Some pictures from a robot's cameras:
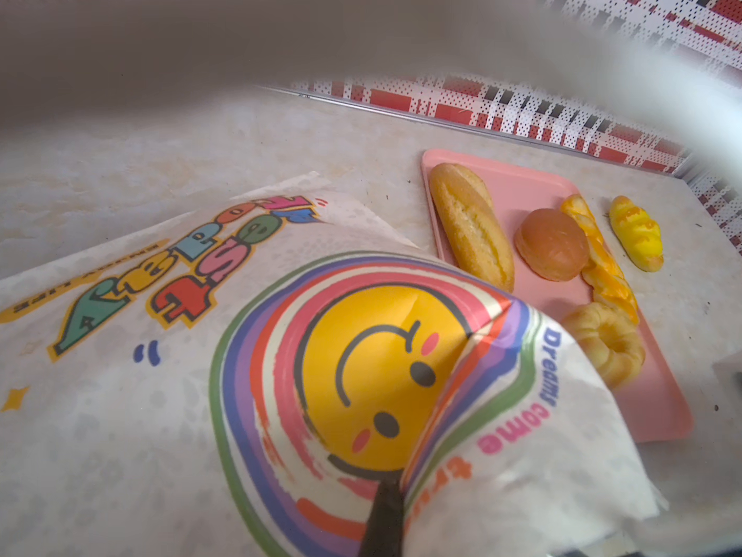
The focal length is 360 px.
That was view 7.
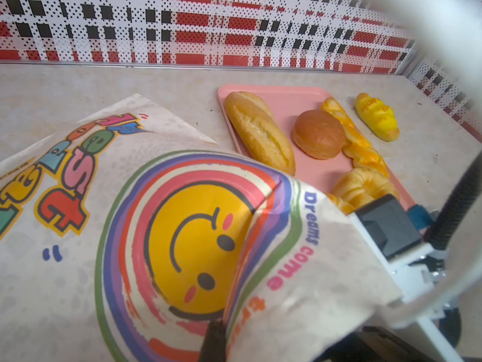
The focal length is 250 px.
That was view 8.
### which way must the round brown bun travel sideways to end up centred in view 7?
left

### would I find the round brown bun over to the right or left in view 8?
right

